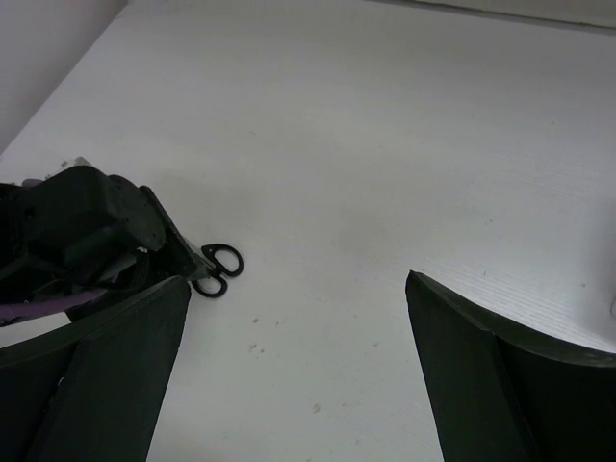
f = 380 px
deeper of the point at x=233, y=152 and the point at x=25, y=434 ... The point at x=233, y=152
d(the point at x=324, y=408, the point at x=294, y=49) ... 484 millimeters
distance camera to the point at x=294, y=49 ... 560 millimeters
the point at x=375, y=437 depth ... 342 millimeters
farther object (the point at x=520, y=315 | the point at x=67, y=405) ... The point at x=520, y=315
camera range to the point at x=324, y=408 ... 361 millimeters
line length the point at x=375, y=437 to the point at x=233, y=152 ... 372 millimeters
